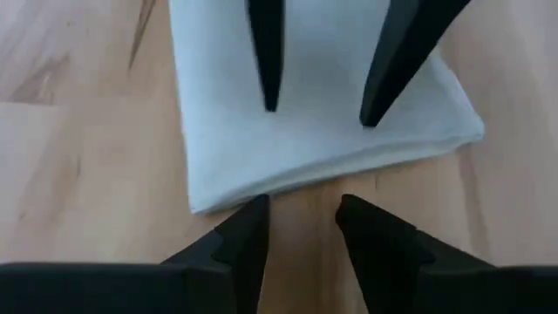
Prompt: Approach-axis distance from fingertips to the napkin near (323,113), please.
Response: Something like 0.9 inches.

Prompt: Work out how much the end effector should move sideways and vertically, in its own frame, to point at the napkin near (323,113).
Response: Shift 0.3 inches to the right and 1.3 inches up.

